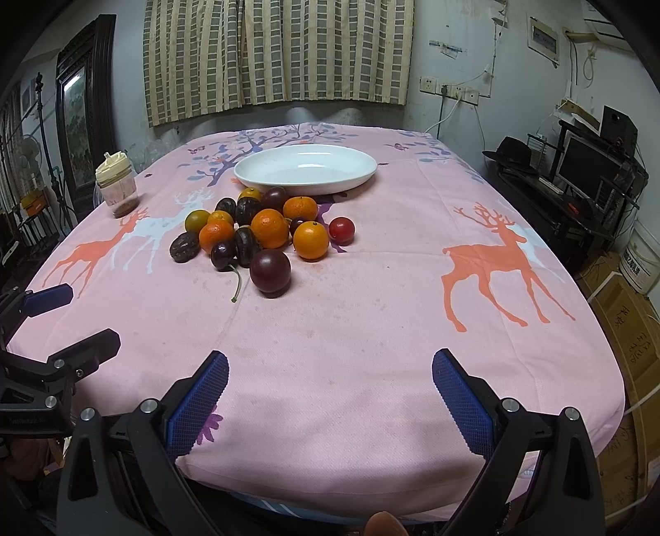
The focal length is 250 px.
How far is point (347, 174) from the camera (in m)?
0.443
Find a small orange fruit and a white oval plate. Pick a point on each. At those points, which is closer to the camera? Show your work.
Small orange fruit: at (310, 237), depth ~ 24.8 cm
White oval plate: at (308, 170), depth ~ 45.7 cm
Depths: 24.8 < 45.7
Answer: small orange fruit
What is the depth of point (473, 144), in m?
1.116
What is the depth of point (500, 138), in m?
1.051
